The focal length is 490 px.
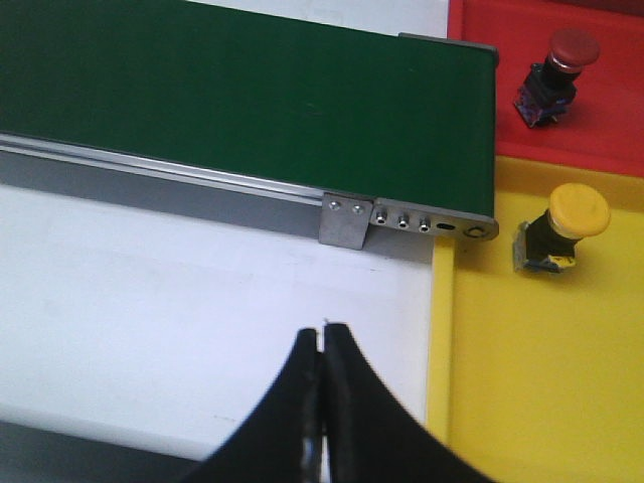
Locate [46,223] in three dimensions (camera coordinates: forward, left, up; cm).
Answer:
(37.4, 20.3, 0.5)

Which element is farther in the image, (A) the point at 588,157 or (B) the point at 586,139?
(B) the point at 586,139

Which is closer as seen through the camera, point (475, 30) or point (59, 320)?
point (59, 320)

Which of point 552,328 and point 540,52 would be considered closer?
point 552,328

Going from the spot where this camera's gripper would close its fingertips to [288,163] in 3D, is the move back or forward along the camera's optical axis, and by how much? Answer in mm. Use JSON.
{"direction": "forward", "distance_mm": 209}

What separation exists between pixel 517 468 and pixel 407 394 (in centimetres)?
7.8

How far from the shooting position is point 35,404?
31.3 centimetres

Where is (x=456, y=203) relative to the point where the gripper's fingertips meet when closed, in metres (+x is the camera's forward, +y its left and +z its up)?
(0.201, -0.085, 0.049)

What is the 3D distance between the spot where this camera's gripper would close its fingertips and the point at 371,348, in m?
0.233

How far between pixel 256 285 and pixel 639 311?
0.279m

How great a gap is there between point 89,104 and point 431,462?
0.344 meters

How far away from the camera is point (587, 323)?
1.170ft

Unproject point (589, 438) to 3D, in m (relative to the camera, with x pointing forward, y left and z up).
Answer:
(0.320, -0.173, -0.133)

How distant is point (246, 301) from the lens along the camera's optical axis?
0.352 metres

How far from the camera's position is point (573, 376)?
1.108ft

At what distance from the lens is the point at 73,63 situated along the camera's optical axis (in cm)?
35.5

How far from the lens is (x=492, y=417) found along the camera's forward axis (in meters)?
0.323

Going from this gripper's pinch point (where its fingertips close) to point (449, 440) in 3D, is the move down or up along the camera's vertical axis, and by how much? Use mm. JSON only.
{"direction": "down", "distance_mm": 95}

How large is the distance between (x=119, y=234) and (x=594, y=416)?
1.155 ft

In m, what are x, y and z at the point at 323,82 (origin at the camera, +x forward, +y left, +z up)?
(0.361, -0.003, 0.107)

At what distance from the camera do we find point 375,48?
378 mm

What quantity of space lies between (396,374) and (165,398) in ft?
0.497

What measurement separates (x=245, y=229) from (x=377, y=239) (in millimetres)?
103

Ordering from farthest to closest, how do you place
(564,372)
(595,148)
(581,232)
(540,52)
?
(540,52)
(595,148)
(564,372)
(581,232)

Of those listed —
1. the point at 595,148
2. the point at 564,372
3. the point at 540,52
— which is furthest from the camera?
the point at 540,52

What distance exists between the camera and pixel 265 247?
374 millimetres

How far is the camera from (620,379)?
1.109ft
